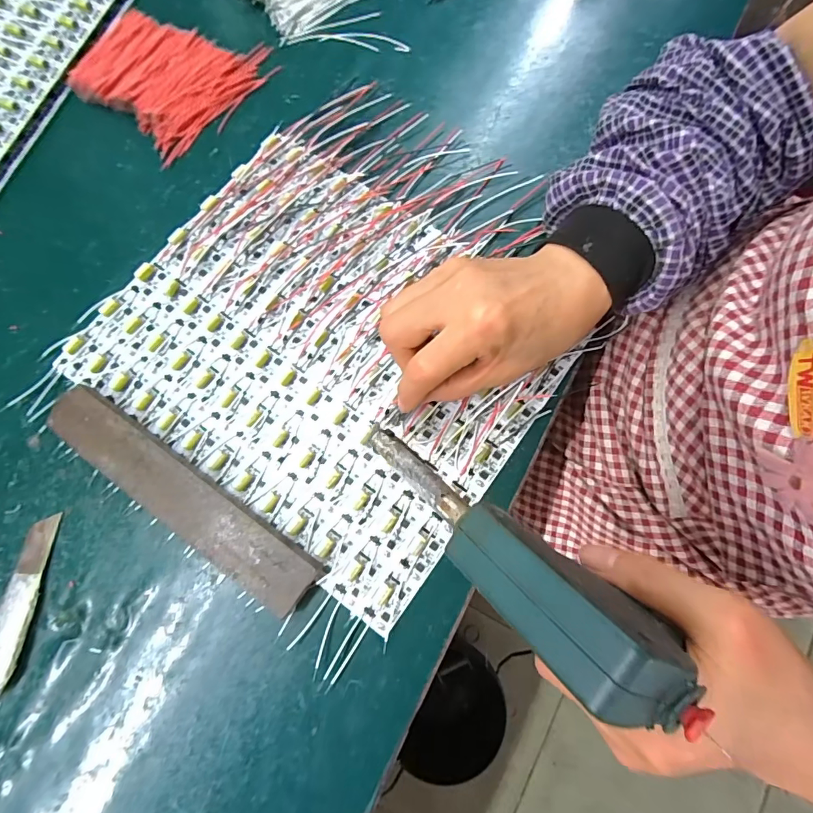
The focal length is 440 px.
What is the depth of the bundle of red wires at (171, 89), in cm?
36.8
